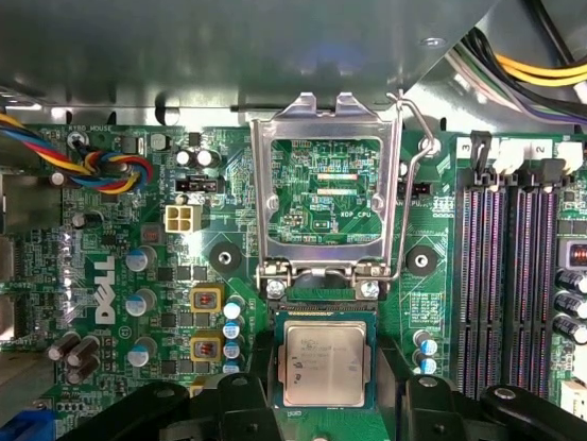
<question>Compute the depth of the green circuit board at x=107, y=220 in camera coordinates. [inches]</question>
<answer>6.4</answer>
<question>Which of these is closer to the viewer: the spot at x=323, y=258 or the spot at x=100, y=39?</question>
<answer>spot at x=100, y=39</answer>
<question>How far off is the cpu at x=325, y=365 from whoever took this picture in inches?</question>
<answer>6.0</answer>
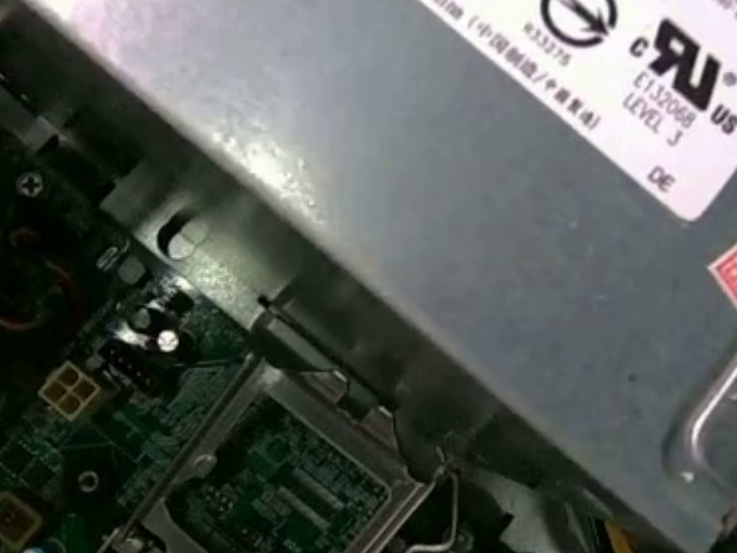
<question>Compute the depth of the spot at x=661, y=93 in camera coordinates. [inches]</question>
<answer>2.3</answer>
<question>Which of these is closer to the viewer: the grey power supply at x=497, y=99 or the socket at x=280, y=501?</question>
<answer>grey power supply</answer>
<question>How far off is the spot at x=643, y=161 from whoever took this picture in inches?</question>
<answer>2.3</answer>
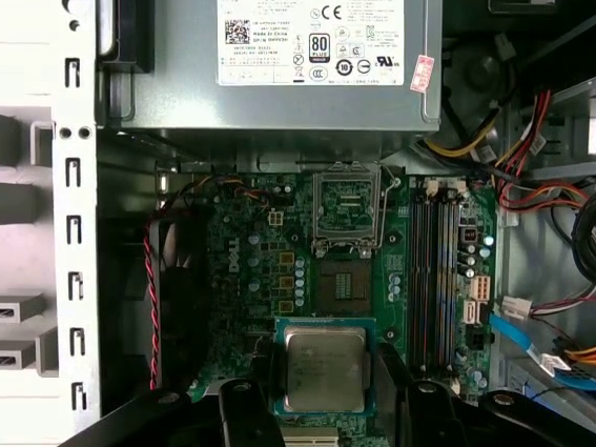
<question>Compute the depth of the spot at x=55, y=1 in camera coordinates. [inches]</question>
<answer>6.2</answer>
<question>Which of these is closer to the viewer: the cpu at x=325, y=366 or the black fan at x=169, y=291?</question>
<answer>cpu</answer>
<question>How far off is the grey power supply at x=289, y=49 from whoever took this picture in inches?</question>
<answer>6.8</answer>
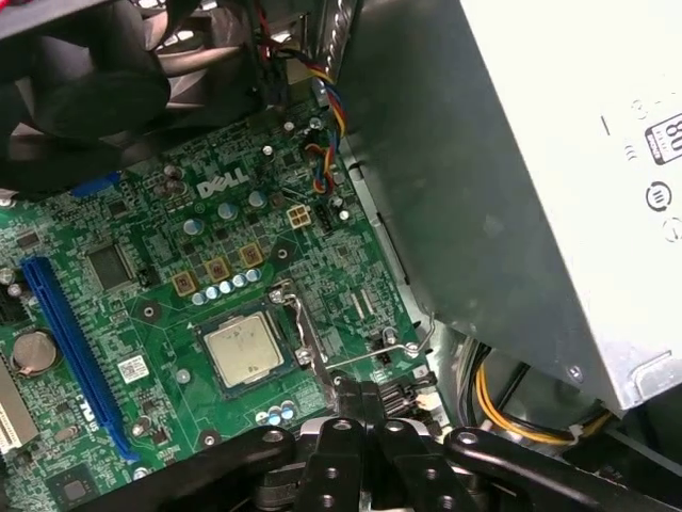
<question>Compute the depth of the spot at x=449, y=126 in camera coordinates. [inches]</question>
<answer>4.5</answer>
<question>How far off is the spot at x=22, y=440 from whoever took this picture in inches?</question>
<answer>8.0</answer>
